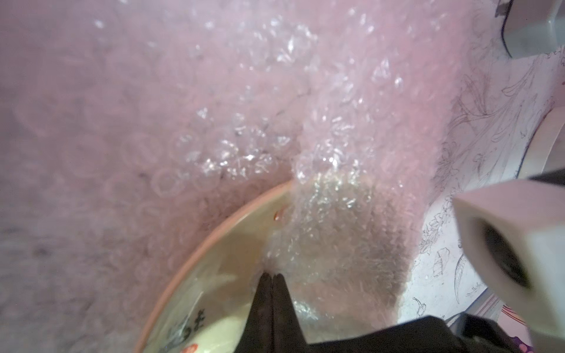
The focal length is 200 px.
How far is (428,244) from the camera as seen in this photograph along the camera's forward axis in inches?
7.54

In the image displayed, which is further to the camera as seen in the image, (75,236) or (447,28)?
(447,28)

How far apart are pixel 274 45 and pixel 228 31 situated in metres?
0.02

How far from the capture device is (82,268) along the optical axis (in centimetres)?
6.3

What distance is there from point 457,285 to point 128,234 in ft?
1.26

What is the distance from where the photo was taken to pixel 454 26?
0.12m

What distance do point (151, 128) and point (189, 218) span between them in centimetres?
3.3

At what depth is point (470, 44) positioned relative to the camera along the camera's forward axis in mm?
140

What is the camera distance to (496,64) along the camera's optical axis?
0.549 feet

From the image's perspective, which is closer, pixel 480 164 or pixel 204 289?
pixel 204 289

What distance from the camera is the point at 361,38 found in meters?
0.09

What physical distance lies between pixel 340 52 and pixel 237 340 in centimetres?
13.8

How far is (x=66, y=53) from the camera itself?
0.164ft

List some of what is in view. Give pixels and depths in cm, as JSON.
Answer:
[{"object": "dinner plate", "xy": [213, 275], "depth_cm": 8.5}, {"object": "spread bubble wrap", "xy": [153, 121], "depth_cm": 6.2}]

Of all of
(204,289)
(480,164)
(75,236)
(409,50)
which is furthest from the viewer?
(480,164)

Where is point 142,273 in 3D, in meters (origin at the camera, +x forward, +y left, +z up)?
(0.072, 0.048, -0.035)

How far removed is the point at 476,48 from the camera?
0.14 m

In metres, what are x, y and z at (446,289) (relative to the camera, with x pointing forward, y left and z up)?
(0.252, -0.219, -0.139)
